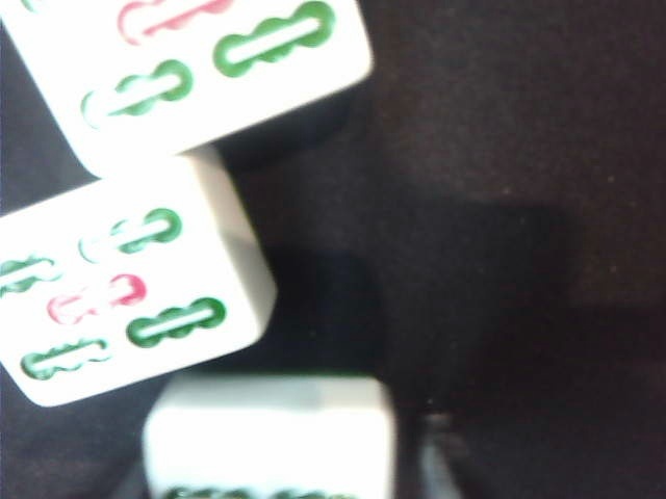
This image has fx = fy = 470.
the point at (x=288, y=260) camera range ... 9.8 cm
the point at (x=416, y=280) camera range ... 9.9 cm
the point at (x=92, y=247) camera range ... 7.4 cm
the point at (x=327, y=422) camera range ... 8.6 cm
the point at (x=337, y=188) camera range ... 9.2 cm
